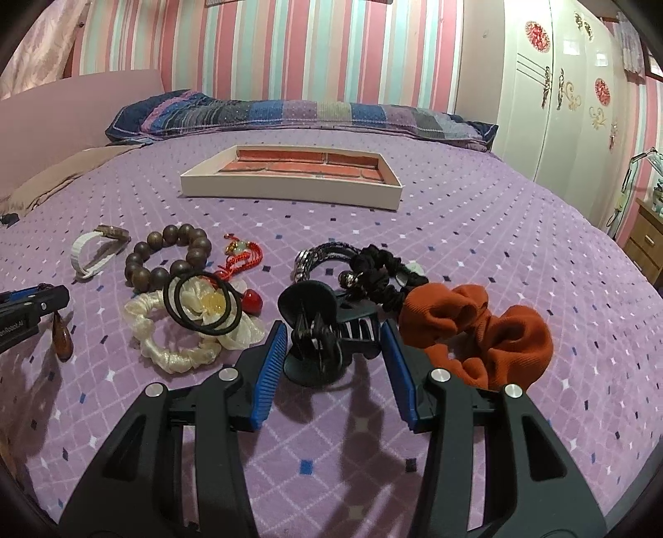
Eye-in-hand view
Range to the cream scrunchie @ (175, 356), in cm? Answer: 11.9 centimetres
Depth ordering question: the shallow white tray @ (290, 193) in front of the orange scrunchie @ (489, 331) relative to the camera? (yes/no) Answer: no
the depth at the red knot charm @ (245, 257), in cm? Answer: 20.9 centimetres
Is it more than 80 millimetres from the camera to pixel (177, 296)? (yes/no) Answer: yes
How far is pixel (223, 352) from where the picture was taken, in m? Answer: 0.139 metres
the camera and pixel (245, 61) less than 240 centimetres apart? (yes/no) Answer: yes
